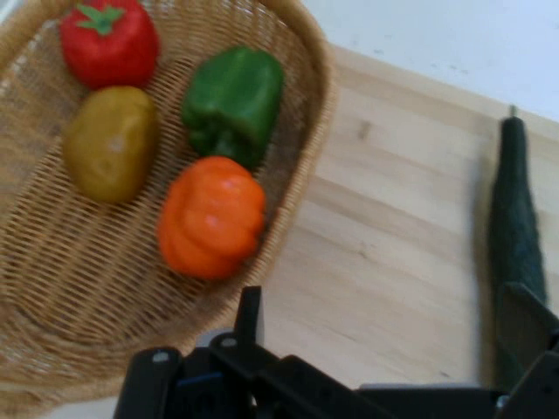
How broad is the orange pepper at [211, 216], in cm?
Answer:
approximately 6.9 centimeters
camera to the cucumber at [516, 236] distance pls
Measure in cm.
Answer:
approximately 36.1 centimeters
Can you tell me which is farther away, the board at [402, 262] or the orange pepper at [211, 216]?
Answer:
the board
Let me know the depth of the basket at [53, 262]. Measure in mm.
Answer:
approximately 391 millimeters
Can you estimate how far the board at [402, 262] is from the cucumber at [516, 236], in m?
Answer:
approximately 0.080 meters
